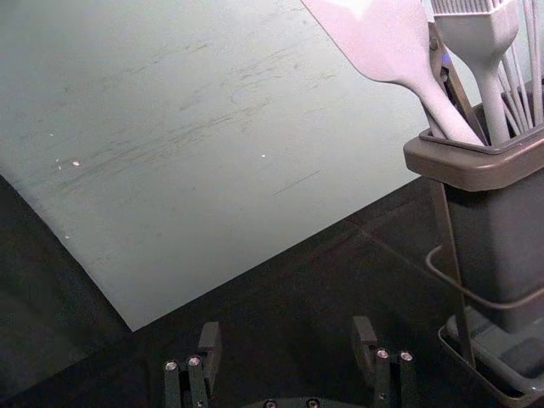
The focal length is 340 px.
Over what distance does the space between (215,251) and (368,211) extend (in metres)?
0.384

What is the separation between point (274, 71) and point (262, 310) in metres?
0.468

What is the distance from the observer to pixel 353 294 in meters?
0.359

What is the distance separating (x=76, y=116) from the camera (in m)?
0.573

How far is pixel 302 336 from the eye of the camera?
0.336 m

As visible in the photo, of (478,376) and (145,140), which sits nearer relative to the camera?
(478,376)

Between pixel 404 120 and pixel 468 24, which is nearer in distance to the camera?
pixel 468 24

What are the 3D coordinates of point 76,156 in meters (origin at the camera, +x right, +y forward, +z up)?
(-0.351, 0.593, 0.075)

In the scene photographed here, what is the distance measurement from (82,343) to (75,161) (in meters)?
0.337

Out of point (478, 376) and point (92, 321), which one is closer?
point (478, 376)

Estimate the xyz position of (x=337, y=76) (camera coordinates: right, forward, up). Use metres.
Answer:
(0.136, 0.703, 0.257)

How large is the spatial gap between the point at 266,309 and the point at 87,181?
1.426ft

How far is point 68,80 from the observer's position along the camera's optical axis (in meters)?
0.554

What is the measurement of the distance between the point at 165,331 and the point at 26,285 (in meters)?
0.313

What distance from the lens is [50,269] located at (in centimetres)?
57.7

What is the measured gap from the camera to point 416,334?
0.299 meters

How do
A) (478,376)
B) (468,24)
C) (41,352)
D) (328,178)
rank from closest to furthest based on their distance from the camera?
(468,24) → (478,376) → (41,352) → (328,178)

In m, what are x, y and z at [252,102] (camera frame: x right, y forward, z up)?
(-0.041, 0.663, 0.191)

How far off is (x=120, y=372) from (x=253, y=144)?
1.513 ft

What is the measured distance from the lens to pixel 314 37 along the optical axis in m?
0.662

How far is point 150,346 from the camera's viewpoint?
0.398 m

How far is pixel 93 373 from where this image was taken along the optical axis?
386 mm

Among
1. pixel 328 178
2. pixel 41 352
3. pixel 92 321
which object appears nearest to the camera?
pixel 41 352
